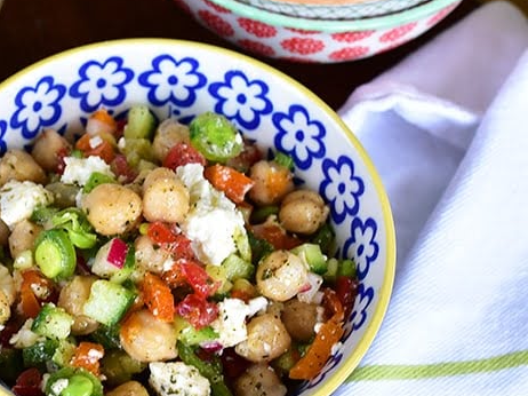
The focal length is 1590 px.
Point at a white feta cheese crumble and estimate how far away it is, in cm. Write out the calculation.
Position in the image: (209, 218)
Opposite edges: (191, 164), (223, 260)
Size in the image = √((223 − 191)² + (260 − 164)²) = 101 px
True size ≈ 2.4 cm
Depth = focal length × true size ÷ size in the image = 1590 × 2.4 ÷ 101 = 37.8 cm
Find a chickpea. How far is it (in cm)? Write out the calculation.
Position in the image: (111, 208)
Opposite edges: (80, 204), (140, 212)
Size in the image = √((140 − 80)² + (212 − 204)²) = 61 px
True size ≈ 1.4 cm
Depth = focal length × true size ÷ size in the image = 1590 × 1.4 ÷ 61 = 36.5 cm
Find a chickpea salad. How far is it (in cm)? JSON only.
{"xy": [152, 277], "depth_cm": 37.5}
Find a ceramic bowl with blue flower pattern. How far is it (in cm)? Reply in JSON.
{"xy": [168, 97], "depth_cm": 41.6}
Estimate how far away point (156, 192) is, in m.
0.376
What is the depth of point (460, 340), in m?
0.388
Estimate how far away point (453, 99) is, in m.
0.432
